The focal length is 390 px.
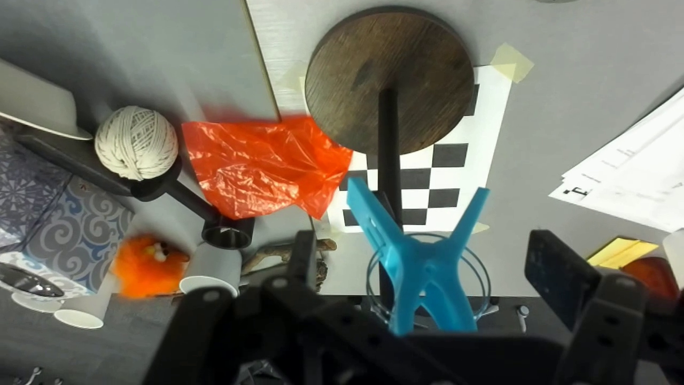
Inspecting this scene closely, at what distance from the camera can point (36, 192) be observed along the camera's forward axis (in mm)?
446

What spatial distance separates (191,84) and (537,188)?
0.438 metres

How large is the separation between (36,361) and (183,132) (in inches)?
185.01

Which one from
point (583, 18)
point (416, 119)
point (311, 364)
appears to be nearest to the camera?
point (311, 364)

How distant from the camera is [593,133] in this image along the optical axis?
0.436 meters

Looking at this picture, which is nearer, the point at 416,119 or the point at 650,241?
the point at 416,119

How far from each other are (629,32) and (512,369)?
1.273 ft

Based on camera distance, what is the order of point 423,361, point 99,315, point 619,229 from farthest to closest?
point 99,315, point 619,229, point 423,361

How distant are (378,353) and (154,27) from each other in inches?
15.48

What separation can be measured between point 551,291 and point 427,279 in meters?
0.057

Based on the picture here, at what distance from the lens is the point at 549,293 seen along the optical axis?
5.55 inches

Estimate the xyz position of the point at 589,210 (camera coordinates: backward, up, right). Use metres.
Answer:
(-0.536, -0.024, 0.336)

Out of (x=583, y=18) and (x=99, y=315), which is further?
(x=99, y=315)

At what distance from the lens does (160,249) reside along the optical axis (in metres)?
0.638

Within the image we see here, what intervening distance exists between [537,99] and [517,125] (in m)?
0.036

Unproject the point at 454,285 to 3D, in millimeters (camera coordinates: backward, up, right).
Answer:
(-184, -43, 52)

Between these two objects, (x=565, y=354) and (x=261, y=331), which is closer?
(x=565, y=354)

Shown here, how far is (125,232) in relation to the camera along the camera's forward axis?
0.571 m

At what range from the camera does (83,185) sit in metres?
0.518

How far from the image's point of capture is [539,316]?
2257mm

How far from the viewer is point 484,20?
35.1 centimetres

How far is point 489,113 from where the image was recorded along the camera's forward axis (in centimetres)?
42.6

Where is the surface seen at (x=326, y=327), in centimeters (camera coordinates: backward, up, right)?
(-8.9, -3.1, -0.4)
